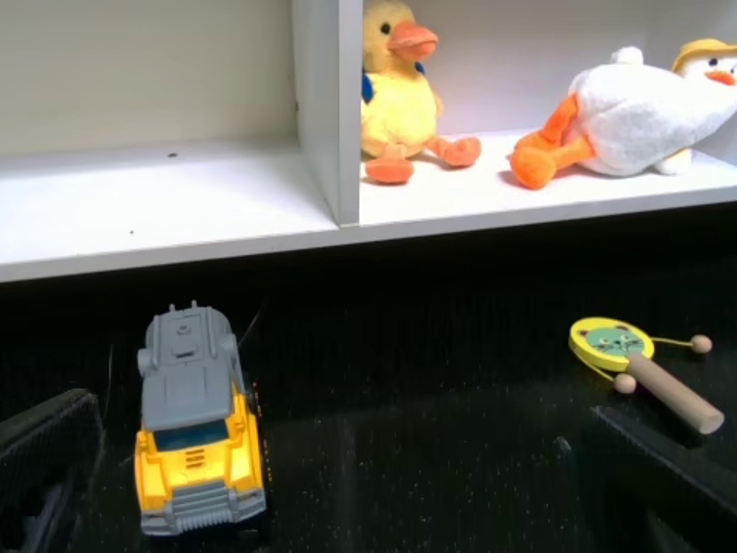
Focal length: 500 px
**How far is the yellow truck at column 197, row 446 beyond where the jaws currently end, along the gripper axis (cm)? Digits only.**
9.0

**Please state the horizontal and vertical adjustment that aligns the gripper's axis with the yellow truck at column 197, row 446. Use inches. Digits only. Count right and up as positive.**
(-2.2, -3.6)

